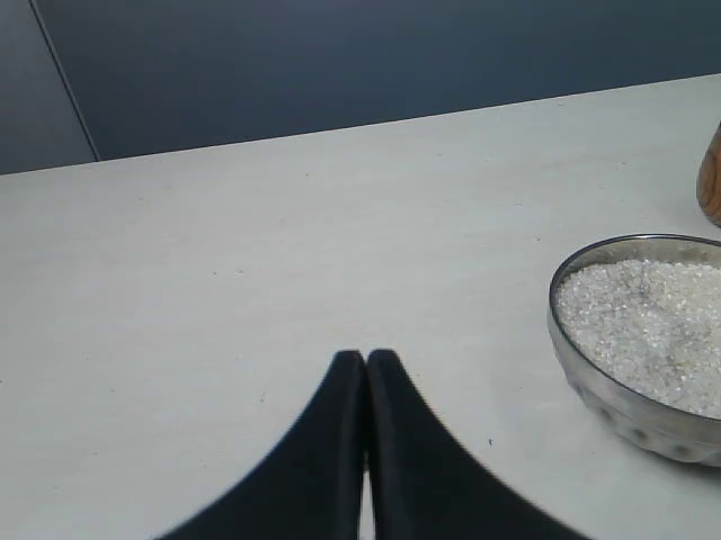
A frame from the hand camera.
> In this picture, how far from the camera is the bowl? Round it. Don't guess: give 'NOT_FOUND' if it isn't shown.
27 cm
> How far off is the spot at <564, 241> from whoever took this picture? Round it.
50 cm
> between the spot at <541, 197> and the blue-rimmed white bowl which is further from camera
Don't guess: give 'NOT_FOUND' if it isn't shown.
NOT_FOUND
